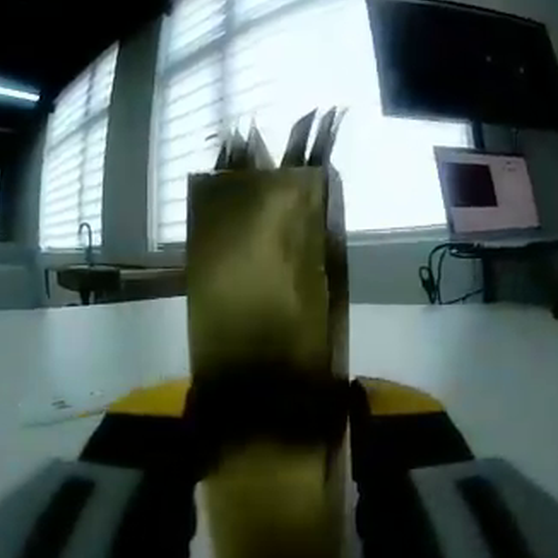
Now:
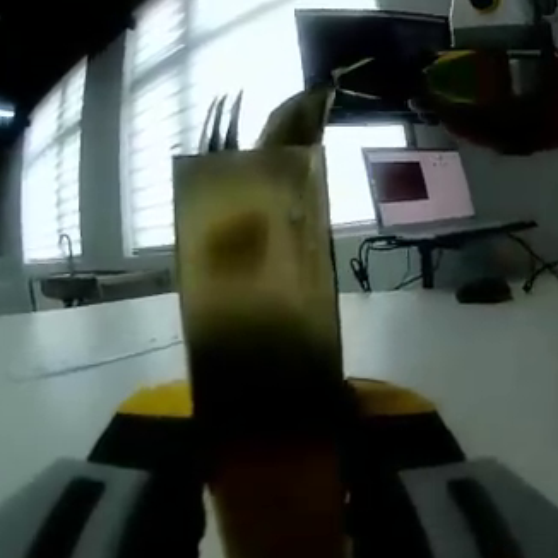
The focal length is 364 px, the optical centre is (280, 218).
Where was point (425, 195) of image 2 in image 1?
[494, 202]
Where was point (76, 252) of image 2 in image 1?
[96, 243]
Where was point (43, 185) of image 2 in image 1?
[66, 172]
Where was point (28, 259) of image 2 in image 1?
[45, 247]
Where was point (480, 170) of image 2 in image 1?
[546, 178]
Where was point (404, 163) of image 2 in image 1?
[474, 166]
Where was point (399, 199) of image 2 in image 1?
[470, 204]
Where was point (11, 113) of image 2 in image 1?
[35, 96]
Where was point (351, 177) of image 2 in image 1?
[406, 179]
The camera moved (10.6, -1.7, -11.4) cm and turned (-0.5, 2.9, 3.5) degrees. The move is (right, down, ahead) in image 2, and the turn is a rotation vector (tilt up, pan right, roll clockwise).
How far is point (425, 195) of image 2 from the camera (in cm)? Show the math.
Same point in image 1: (494, 202)
Lens distortion: too large to triangulate
Estimated depth ≈ 99.2 cm
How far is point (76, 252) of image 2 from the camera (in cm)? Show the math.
Same point in image 1: (96, 243)
Lens distortion: too large to triangulate
Estimated depth ≈ 271.0 cm
